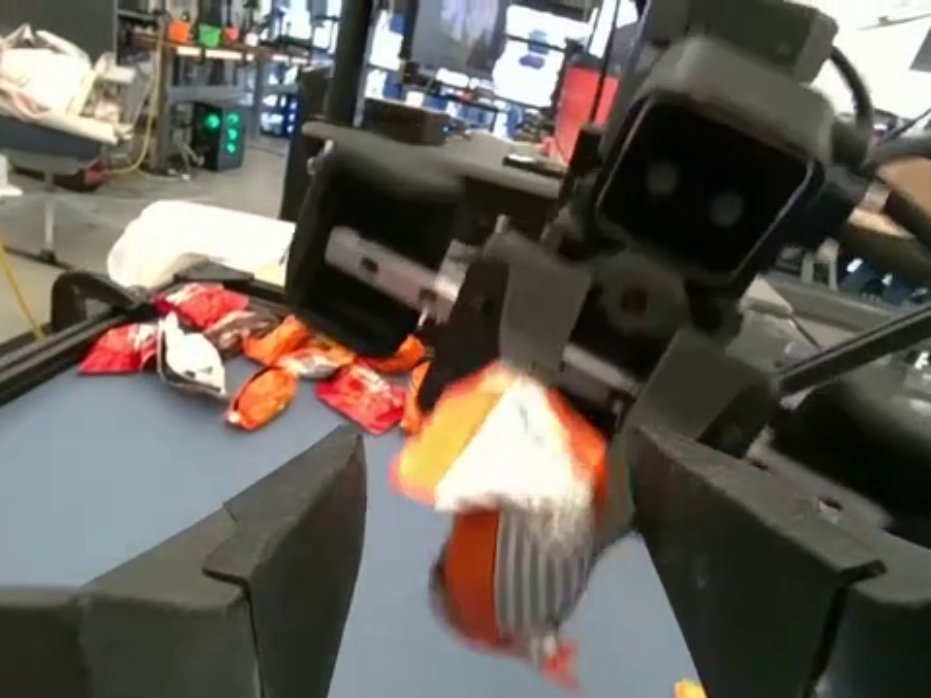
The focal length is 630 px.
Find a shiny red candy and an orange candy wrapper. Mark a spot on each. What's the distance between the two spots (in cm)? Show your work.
Shiny red candy: pixel (127, 348), depth ≈ 48.4 cm
Orange candy wrapper: pixel (268, 390), depth ≈ 47.9 cm
Difference in the image plane ≈ 11.6 cm
Depth difference = 48.4 - 47.9 = 0.5 cm
Total distance = sqrt(difference in the image plane^2 + depth difference^2) = sqrt(11.6^2 + 0.5^2) = 11.6 cm
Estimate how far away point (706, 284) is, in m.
0.173
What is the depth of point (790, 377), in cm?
54.9
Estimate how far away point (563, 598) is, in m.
0.095
